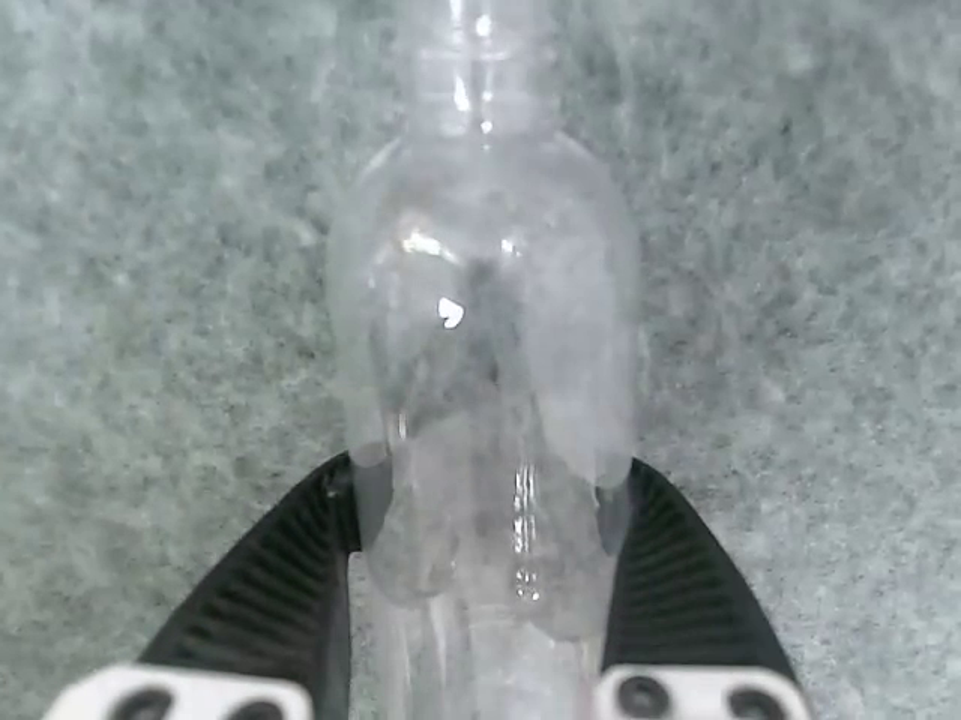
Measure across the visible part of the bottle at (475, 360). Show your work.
Physical span ≈ 5.2 cm
Edge pixels: (338, 360), (634, 360)
Span in pixels = 634 - 338 = 296 px
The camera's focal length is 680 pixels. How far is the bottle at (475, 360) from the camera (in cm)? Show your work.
Distance from the camera = focal length · physical span / span in pixels = 680 · 5.2 / 296 = 11.9 cm
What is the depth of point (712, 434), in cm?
13.4
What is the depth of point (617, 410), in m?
0.123
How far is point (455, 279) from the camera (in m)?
0.110
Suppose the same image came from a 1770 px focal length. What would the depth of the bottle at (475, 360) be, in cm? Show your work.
Distance from the camera = focal length · physical span / span in pixels = 1770 · 5.2 / 296 = 31.1 cm
